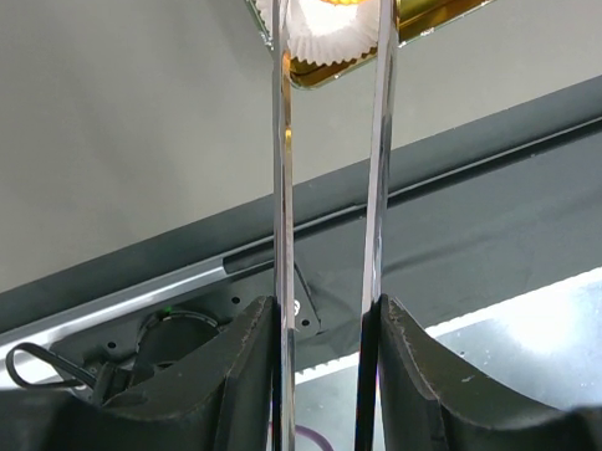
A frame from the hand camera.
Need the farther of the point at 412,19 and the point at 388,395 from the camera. The point at 412,19.
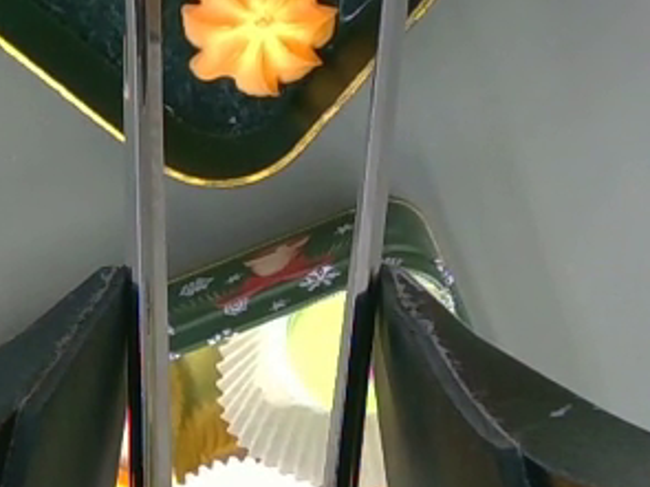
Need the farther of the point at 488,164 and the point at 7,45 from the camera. The point at 488,164.
